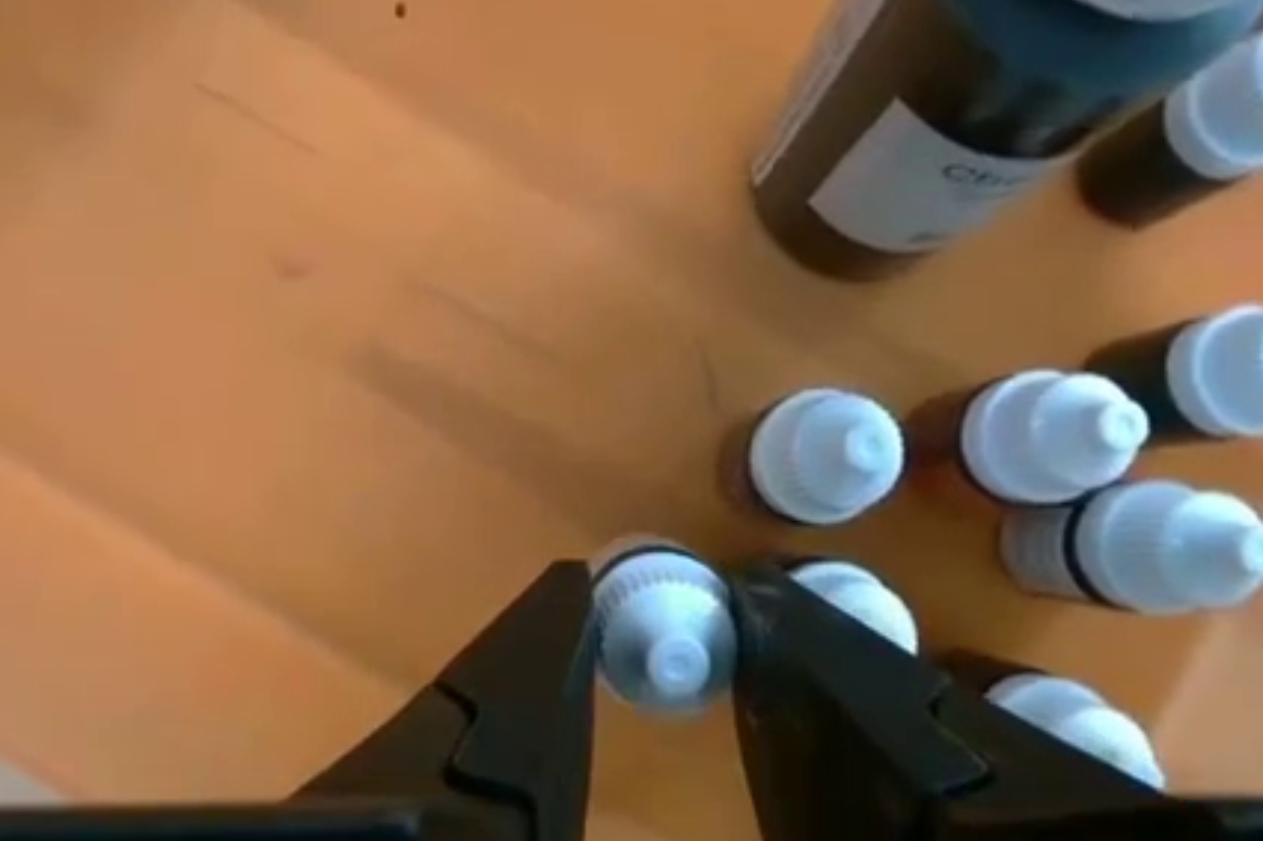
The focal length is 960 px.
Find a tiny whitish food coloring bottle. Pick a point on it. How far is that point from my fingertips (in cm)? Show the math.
Where the fingertips would meet: pixel (668, 595), depth ≈ 10.9 cm
Tiny whitish food coloring bottle: pixel (1160, 548), depth ≈ 12.7 cm
Forward = object depth - fingertip depth = 12.7 - 10.9 = 1.8 cm
Right of the fingertips ≈ 6.7 cm
Down from the fingertips ≈ -0.3 cm
Distance = sqrt(forward^2 + right^2 + down^2) = sqrt(1.8^2 + 6.7^2 + (-0.3)^2) = 6.9 cm
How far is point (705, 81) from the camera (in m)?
0.16
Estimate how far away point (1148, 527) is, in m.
0.13
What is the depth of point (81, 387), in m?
0.15
